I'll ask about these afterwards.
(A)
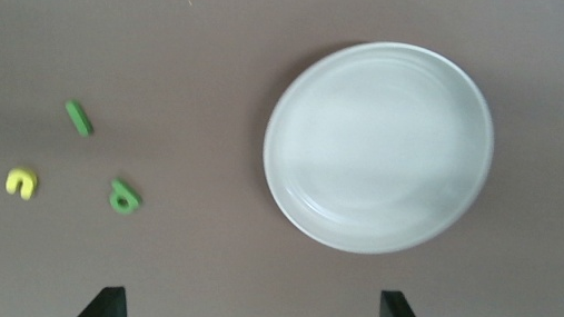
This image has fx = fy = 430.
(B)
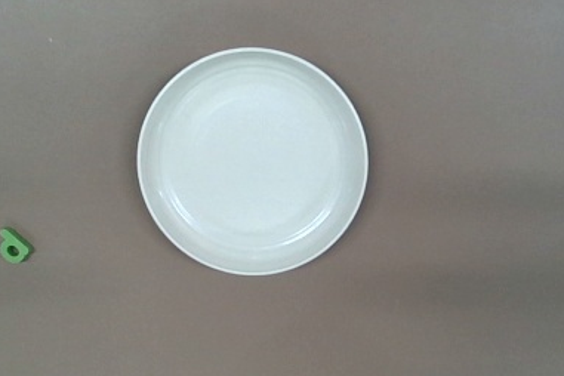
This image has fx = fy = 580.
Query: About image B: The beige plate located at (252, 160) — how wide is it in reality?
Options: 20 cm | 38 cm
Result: 20 cm
